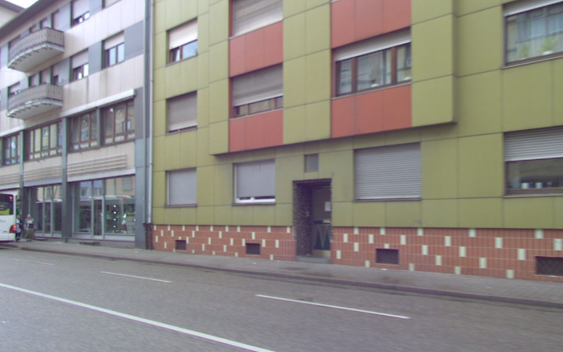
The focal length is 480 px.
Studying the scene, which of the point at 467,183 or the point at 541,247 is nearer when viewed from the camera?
the point at 541,247

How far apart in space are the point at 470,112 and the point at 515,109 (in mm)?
1038

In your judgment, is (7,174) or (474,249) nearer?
(474,249)

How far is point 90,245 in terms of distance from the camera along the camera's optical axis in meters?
23.6

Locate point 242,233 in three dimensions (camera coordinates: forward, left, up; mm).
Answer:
(17133, 1403, -2024)

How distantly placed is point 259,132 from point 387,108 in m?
4.82

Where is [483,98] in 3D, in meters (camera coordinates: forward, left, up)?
(11.93, -4.96, 1.85)

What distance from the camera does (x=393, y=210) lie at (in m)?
13.3

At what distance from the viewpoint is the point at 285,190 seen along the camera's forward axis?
625 inches

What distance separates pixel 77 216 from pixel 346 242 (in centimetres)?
1841

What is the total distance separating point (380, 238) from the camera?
13559mm

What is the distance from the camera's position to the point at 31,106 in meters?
26.9

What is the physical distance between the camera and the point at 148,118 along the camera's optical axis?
21460mm

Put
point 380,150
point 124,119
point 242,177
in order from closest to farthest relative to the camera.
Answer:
point 380,150 → point 242,177 → point 124,119

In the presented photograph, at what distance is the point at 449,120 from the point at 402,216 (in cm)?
277

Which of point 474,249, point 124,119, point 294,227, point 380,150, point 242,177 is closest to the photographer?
point 474,249

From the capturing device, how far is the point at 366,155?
1417cm

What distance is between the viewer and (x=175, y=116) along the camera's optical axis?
67.1ft

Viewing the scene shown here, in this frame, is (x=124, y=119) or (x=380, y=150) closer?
(x=380, y=150)

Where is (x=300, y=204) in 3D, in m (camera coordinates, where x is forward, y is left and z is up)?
(15.80, -0.62, -0.93)

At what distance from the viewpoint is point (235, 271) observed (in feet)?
45.1

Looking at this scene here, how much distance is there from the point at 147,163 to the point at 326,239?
9600 millimetres

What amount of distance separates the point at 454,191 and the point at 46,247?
2045 centimetres
